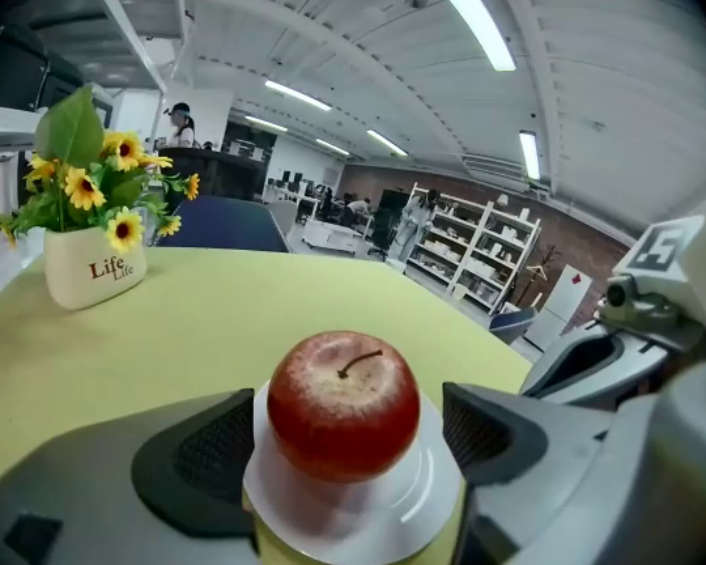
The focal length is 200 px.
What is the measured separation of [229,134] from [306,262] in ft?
22.683

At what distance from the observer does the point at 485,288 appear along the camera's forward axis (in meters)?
3.458

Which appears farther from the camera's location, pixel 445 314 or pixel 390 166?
pixel 390 166

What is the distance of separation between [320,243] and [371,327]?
3.177 metres

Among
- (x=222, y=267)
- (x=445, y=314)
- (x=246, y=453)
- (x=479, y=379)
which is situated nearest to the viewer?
(x=246, y=453)

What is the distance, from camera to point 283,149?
5109 millimetres

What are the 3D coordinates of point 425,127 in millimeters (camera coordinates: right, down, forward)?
(1379, -2967, 3141)

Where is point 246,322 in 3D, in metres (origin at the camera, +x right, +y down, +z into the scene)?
(-0.110, 0.041, 0.187)

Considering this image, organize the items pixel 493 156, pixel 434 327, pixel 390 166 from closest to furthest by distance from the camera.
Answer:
pixel 434 327 → pixel 493 156 → pixel 390 166

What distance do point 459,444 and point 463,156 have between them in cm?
483.5

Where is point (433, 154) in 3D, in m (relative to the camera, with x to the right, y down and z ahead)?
(1.881, -3.010, 4.059)

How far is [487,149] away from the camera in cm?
291.4

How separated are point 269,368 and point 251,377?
0.018 m

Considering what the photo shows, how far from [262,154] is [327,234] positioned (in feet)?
14.687

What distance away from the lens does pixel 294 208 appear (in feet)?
4.941

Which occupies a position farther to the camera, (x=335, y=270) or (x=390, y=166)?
(x=390, y=166)

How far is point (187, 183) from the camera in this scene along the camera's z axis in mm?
200

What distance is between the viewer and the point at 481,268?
352.9 cm

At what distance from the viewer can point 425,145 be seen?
12.724 ft

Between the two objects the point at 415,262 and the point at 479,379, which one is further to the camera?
the point at 415,262

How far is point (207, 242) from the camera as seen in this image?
47.5cm

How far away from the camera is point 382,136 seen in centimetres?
365.6

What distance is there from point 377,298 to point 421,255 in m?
4.722
